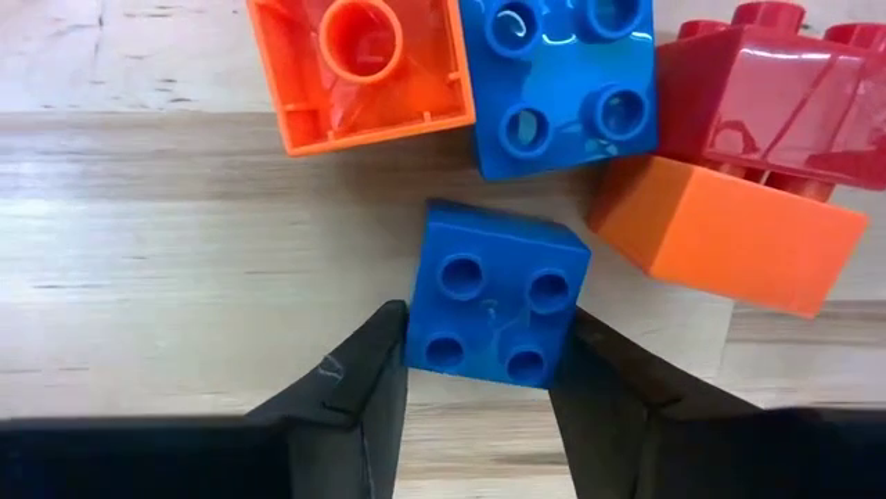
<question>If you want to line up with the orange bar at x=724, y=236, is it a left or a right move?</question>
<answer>Right.</answer>
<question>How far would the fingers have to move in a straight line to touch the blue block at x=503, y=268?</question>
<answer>2.9 cm.</answer>
